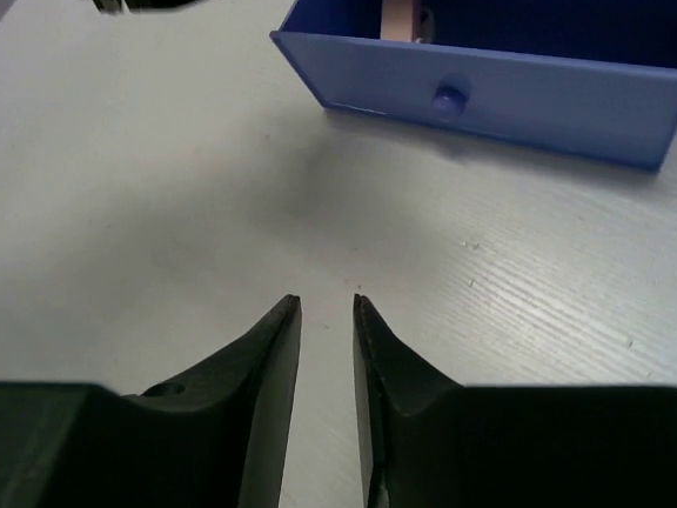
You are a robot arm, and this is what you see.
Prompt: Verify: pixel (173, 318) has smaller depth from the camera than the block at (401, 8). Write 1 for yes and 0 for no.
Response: 0

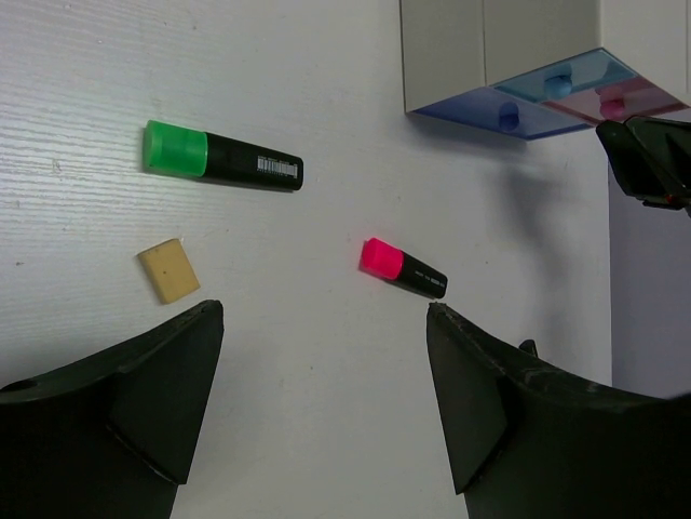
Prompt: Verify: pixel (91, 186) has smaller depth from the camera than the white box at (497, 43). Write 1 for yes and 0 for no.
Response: 1

